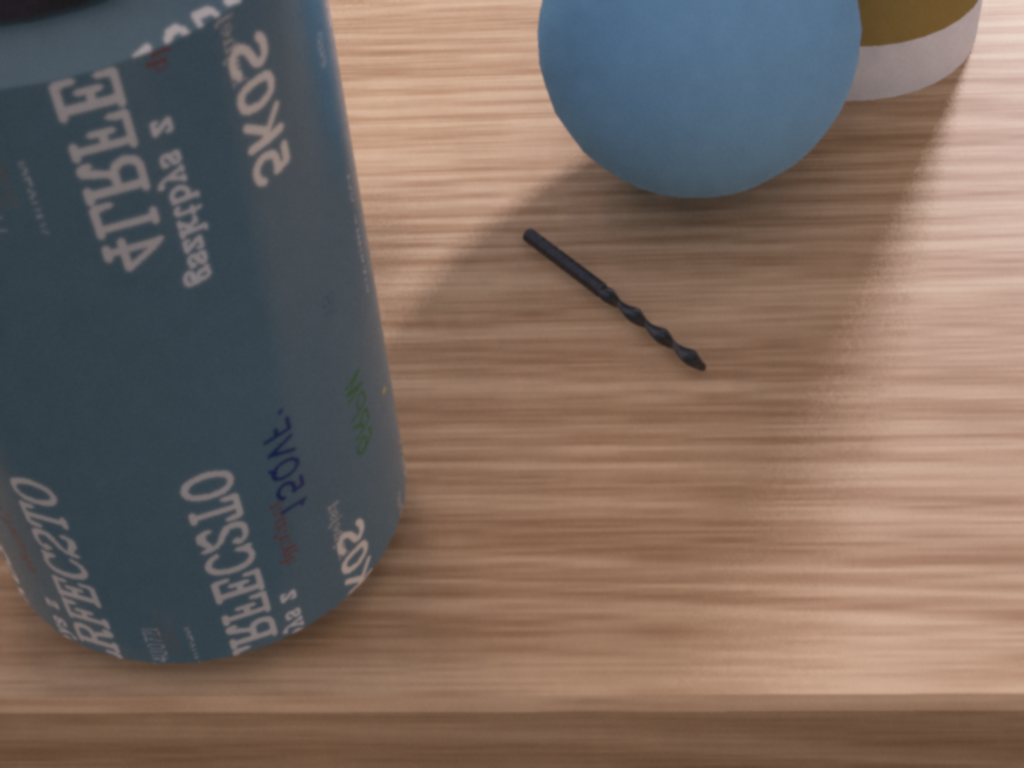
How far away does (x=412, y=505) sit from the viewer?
0.302 meters

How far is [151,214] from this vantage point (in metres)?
0.206

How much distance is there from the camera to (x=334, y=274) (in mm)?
240

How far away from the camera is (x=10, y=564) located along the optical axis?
27.6 centimetres

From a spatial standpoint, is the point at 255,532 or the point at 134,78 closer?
the point at 134,78

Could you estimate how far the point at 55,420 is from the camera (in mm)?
230

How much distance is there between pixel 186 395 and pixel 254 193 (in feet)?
0.107

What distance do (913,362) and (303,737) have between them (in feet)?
0.449

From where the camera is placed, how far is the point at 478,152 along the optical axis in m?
0.372

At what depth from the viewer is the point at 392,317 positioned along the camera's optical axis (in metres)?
0.336

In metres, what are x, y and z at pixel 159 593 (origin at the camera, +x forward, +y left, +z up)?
(0.259, 0.056, -0.033)

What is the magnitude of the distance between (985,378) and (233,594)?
150mm

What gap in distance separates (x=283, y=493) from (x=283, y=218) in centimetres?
5.1

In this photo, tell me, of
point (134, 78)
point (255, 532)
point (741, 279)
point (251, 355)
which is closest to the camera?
point (134, 78)

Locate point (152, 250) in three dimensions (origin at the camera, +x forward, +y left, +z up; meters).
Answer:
(0.210, 0.046, 0.017)

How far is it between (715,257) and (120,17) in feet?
0.581

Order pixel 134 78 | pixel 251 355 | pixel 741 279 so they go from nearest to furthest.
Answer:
pixel 134 78, pixel 251 355, pixel 741 279

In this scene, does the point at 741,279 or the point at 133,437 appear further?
the point at 741,279

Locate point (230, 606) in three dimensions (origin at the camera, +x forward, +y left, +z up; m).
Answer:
(0.265, 0.046, -0.036)

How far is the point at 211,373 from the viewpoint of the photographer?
0.229m

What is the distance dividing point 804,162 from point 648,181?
0.047m

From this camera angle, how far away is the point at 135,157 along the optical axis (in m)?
0.200
